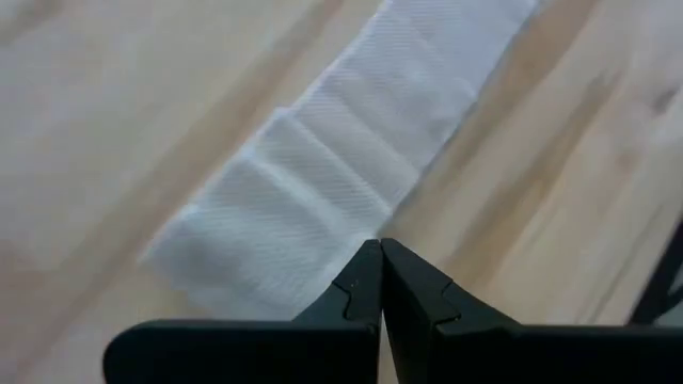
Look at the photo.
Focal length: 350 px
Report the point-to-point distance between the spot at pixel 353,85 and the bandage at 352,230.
8 cm
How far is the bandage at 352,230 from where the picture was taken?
18 cm
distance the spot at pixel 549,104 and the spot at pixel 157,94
23 cm
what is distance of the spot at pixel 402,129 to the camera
19 cm
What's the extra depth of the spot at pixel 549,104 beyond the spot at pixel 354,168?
4 cm
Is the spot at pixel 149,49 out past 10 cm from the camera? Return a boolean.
true
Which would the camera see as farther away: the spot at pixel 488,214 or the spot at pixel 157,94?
the spot at pixel 488,214
